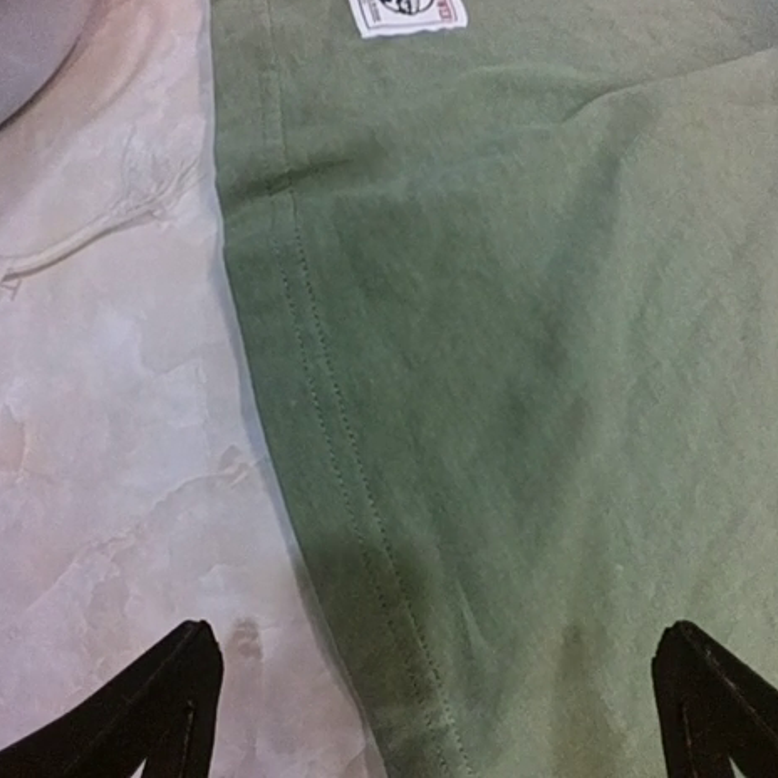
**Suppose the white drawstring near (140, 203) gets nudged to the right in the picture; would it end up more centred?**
Yes

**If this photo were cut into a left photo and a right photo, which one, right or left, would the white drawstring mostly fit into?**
Left

